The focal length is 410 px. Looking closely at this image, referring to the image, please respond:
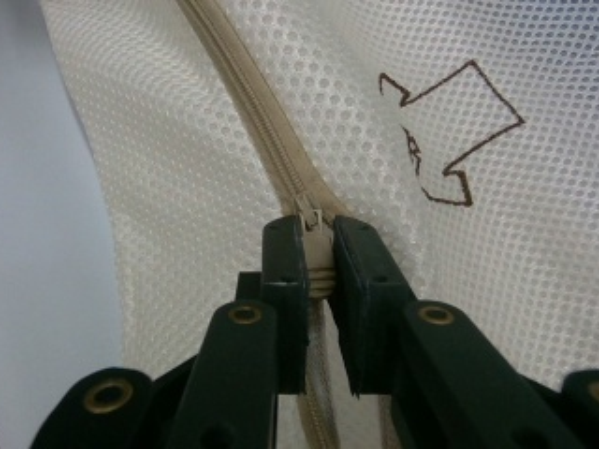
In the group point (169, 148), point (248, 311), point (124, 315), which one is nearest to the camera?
point (248, 311)

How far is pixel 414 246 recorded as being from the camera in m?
0.100

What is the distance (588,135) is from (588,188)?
2.2 cm

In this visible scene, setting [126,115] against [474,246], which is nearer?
[126,115]

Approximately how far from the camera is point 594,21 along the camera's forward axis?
0.167 meters

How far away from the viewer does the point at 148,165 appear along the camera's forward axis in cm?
12.7

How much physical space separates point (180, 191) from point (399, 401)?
0.083m

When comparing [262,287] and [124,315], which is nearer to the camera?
[262,287]

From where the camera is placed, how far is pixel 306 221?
3.81 inches

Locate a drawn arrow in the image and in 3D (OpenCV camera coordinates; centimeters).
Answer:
(446,135), at (6.1, -3.7, 17.1)

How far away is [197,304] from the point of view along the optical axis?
0.116 meters

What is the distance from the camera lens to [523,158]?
164 mm

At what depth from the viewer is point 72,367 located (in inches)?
5.70

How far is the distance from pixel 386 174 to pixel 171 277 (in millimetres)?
71

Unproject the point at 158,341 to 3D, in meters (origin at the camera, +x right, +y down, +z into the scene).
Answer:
(-0.043, 0.036, 0.122)

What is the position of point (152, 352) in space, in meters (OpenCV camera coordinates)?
(-0.045, 0.039, 0.122)

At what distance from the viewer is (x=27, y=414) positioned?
0.462 ft

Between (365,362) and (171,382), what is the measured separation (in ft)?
0.113
